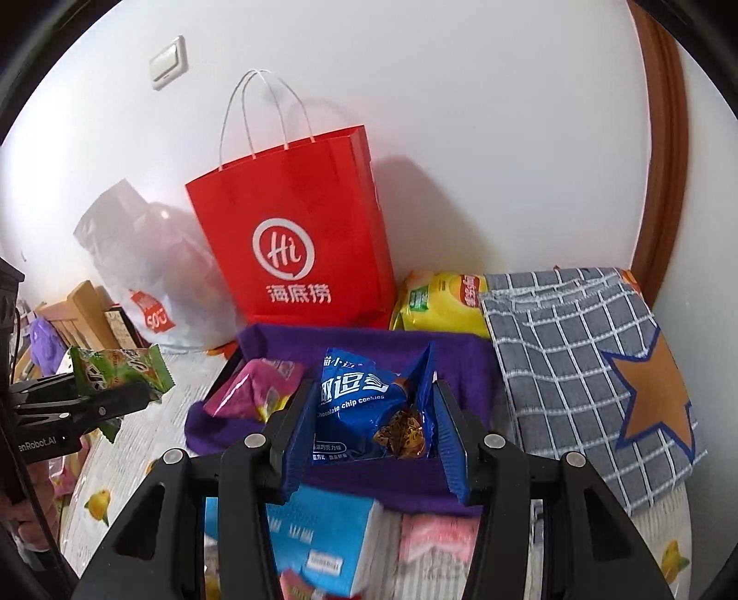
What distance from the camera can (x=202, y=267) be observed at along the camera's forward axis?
0.388m

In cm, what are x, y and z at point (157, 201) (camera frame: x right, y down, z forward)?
(-44.2, -22.9, 41.8)

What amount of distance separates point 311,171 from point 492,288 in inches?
10.69

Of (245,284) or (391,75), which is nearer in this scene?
(391,75)

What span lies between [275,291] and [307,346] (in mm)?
91

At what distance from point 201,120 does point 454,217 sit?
44.2cm

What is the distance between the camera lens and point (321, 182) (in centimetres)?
25.6

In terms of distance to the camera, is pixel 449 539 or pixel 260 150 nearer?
pixel 449 539

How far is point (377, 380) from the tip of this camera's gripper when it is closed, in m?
0.023

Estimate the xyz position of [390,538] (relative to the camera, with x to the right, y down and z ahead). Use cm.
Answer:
(1.4, 20.4, 19.9)

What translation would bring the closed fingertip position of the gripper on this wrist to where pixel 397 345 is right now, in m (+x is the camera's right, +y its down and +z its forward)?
(0.028, 0.003, 0.230)

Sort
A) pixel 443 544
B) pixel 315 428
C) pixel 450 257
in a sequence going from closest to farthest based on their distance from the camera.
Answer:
1. pixel 315 428
2. pixel 443 544
3. pixel 450 257

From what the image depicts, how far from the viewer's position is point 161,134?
32.8cm

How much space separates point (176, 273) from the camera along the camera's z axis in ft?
1.130

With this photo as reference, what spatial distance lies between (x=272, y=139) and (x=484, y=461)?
44.6 cm

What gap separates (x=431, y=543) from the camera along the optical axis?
17.0 cm

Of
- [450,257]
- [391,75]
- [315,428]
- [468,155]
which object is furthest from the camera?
[450,257]

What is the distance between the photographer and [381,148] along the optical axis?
0.343 metres

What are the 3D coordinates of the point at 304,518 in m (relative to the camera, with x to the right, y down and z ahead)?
(-0.055, 0.158, 0.174)

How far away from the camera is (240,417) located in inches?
11.49

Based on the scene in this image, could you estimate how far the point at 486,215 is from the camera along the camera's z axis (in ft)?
1.249

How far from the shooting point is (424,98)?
0.950ft

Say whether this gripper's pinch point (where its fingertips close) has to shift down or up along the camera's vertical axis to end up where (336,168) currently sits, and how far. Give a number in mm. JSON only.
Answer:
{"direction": "up", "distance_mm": 174}

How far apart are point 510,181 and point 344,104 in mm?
256

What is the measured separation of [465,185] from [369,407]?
0.360 metres

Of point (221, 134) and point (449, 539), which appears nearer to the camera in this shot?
point (449, 539)

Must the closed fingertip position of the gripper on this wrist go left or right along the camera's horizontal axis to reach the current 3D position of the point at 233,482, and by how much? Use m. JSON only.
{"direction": "left", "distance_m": 0.037}
